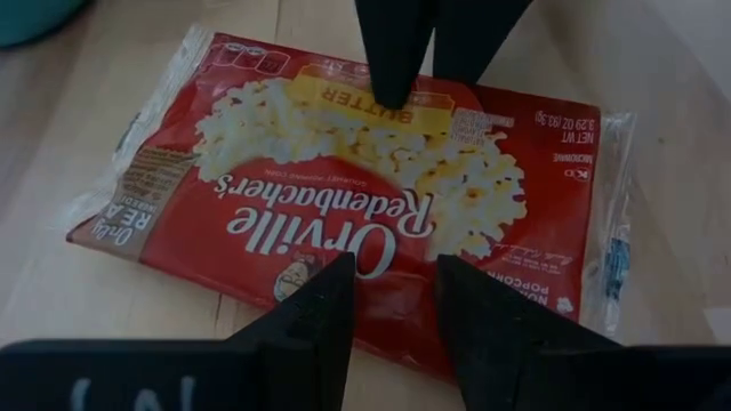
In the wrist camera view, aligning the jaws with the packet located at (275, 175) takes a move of 0.04 meters left and 0.02 meters up.
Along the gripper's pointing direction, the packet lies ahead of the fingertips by 0.02 meters.
